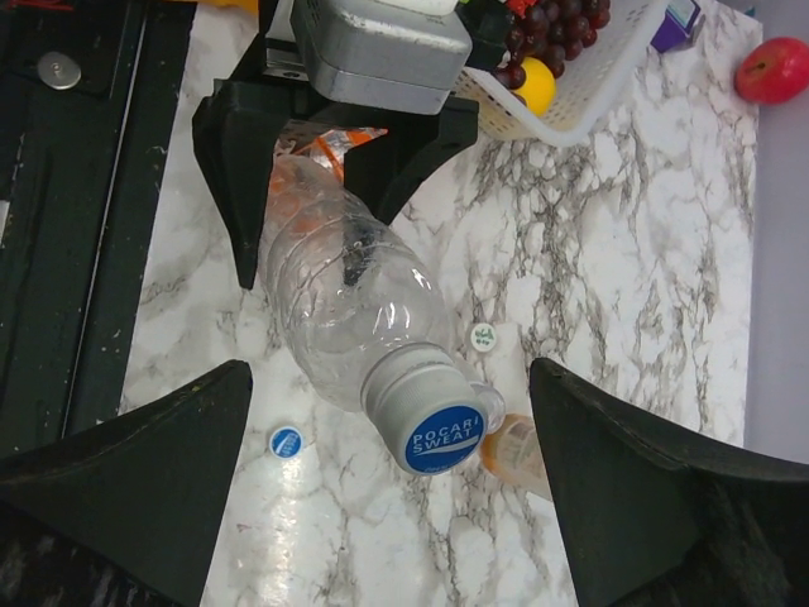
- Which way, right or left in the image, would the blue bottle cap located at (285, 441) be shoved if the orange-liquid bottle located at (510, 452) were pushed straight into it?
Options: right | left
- left
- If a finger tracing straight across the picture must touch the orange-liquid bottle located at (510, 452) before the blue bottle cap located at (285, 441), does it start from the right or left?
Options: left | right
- right
